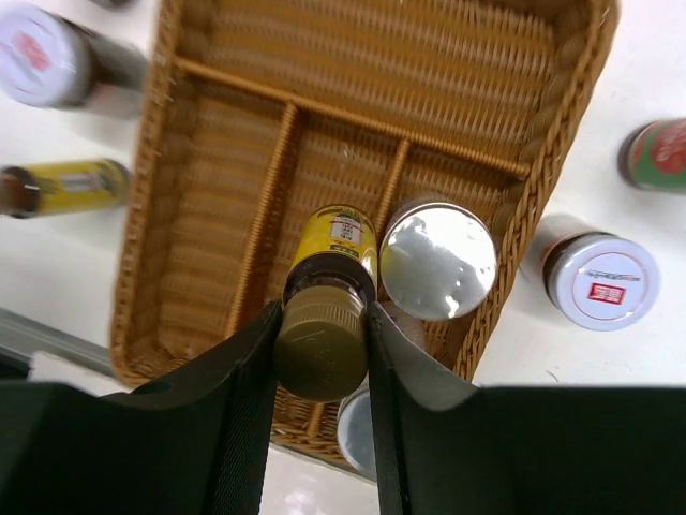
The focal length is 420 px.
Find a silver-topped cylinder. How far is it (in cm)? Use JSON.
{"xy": [438, 259], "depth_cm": 20.6}
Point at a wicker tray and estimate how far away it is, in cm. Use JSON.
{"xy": [375, 64], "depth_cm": 32.6}
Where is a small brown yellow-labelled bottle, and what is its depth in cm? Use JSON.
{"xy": [334, 241], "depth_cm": 17.2}
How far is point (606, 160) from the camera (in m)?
0.329
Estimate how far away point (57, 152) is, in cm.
38.3
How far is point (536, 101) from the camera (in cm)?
31.6
